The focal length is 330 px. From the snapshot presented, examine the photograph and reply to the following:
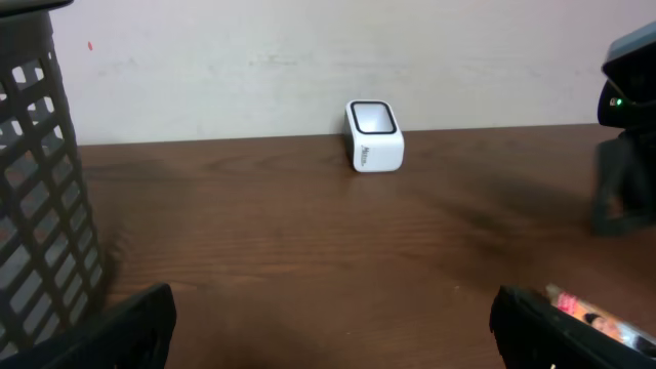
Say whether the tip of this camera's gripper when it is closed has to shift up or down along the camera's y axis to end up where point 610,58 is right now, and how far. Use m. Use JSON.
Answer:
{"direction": "up", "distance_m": 0.118}

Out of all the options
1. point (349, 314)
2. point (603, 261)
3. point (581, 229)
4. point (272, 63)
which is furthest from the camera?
point (272, 63)

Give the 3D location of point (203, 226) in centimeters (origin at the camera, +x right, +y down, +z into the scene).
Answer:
(-16.8, 5.4, 43.6)

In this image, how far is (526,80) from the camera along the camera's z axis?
71.7 cm

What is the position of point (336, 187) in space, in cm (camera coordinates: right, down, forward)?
(0.8, 0.3, 53.3)

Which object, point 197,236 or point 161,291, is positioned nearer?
point 161,291

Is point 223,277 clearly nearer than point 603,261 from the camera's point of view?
Yes

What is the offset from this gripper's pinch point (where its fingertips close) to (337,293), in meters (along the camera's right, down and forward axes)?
(0.007, 0.086, 0.271)

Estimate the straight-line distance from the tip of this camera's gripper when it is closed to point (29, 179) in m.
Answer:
0.226

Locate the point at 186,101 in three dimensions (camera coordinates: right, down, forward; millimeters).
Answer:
(-256, -146, 581)

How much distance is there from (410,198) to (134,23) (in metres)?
0.501

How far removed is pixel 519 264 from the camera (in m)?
0.424

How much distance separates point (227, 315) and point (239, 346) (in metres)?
0.038

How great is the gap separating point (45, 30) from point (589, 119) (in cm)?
103.6

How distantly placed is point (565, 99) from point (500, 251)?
543 millimetres

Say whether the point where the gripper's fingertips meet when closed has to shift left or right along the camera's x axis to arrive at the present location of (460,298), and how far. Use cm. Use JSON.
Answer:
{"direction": "right", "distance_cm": 14.6}

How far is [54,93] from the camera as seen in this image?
23.1 cm

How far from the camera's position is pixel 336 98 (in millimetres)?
642

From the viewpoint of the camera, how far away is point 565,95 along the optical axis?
0.765 meters

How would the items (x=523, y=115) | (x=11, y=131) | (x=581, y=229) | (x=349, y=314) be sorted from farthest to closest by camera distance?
(x=523, y=115)
(x=581, y=229)
(x=349, y=314)
(x=11, y=131)

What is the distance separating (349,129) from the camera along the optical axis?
57.5 cm

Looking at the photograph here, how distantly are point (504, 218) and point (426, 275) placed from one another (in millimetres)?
187

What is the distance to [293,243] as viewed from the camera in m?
0.422

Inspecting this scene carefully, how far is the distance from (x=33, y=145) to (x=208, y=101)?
400 millimetres

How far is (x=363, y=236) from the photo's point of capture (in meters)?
0.445

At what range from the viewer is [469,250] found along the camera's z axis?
43.8 cm

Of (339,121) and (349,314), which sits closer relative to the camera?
(349,314)
